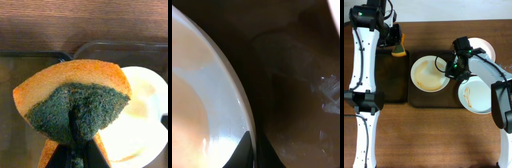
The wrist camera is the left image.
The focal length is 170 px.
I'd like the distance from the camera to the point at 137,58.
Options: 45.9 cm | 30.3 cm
30.3 cm
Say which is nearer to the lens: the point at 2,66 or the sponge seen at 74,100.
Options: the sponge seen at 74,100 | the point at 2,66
the sponge seen at 74,100
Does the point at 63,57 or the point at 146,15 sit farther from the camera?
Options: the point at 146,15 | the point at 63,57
the point at 146,15
